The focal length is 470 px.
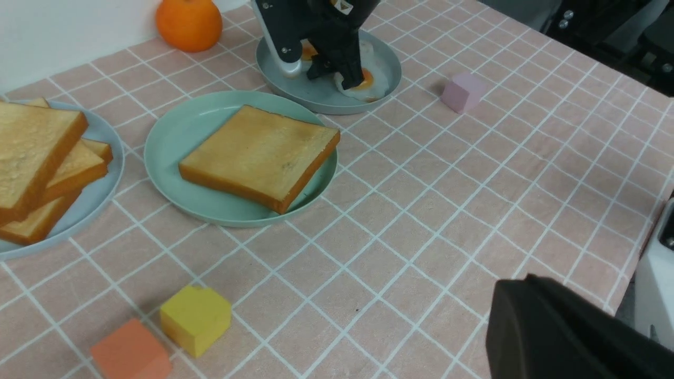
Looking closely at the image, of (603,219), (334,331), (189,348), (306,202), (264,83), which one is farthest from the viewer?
(264,83)

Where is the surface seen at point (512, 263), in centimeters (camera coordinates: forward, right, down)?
(45.8, 16.6, 6.5)

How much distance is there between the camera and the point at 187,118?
0.51 meters

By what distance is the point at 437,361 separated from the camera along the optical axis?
1.250ft

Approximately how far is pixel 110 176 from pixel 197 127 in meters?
0.10

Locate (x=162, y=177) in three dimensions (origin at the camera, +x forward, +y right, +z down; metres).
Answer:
(0.455, -0.169, -0.017)

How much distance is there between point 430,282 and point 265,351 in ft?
0.52

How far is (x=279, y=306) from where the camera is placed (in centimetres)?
39.2

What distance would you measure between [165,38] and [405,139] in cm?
32.0

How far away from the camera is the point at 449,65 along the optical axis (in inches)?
26.52

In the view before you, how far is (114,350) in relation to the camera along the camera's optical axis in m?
0.31

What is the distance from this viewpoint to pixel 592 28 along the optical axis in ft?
2.83

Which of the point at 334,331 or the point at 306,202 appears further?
the point at 306,202

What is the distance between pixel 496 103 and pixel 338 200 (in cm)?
28.6

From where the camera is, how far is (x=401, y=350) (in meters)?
0.38

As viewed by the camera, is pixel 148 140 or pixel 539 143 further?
pixel 539 143

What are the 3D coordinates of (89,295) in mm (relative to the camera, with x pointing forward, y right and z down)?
(374, -196, 78)

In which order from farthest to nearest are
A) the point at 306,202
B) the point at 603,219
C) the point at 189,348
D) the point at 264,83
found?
1. the point at 264,83
2. the point at 603,219
3. the point at 306,202
4. the point at 189,348

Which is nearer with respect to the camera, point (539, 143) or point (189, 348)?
point (189, 348)

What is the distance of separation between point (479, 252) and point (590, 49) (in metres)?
0.63

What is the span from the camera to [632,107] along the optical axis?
67.3 centimetres

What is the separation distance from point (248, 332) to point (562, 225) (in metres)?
0.34

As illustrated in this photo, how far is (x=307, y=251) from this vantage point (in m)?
0.43
